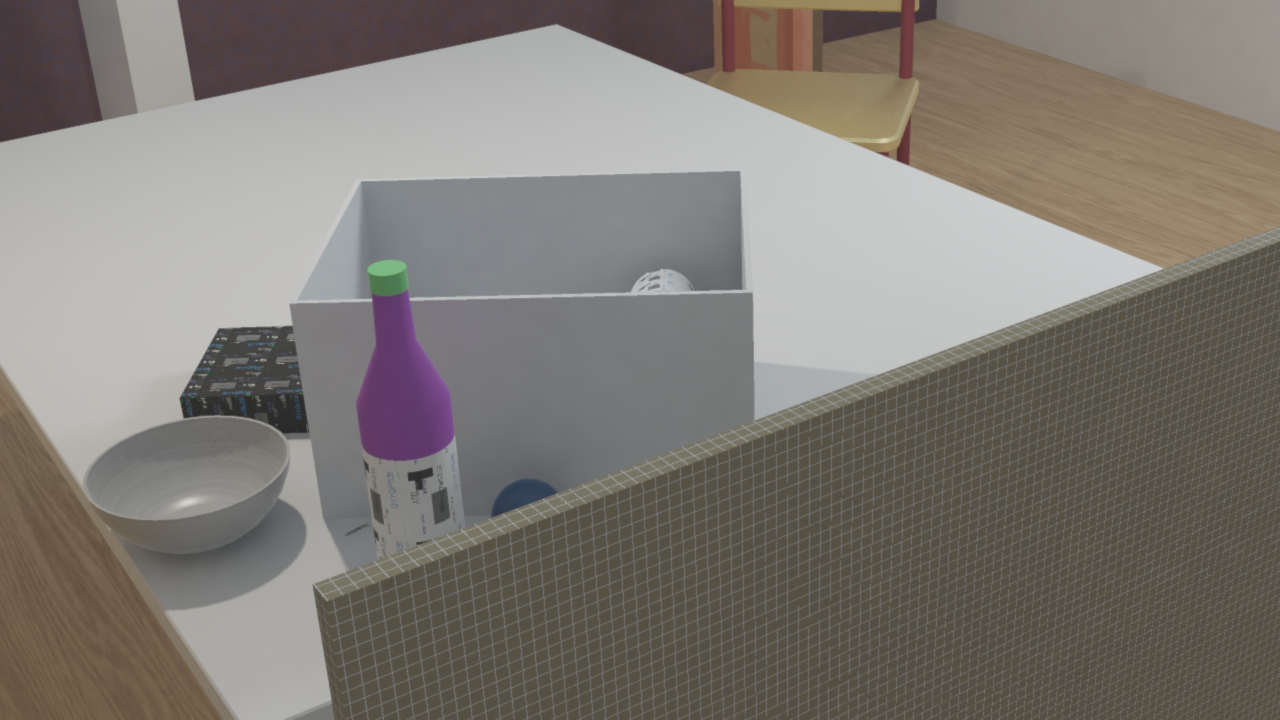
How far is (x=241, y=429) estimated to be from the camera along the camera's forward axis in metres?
1.529

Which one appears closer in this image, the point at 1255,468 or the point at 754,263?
the point at 1255,468

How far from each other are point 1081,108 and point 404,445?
3.669 metres

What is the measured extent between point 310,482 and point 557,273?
0.342m

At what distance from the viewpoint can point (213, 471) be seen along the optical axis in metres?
1.533

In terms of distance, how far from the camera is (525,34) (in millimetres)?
2924

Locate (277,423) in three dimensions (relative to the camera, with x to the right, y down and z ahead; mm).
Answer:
(-367, 64, 1631)

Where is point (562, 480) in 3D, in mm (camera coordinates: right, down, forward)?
(-70, 109, 1461)

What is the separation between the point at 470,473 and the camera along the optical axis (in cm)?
146.1

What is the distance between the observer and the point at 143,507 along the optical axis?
1495 mm

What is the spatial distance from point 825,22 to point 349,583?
14.941 ft

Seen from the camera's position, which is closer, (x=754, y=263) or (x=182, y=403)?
(x=182, y=403)

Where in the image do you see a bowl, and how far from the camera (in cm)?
(189, 482), 152.8 cm

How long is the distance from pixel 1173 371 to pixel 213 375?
94.8 centimetres

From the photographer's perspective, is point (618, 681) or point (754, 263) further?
point (754, 263)

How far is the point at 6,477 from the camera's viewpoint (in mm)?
2973

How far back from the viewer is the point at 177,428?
1529mm

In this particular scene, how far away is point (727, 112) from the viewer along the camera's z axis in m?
2.482
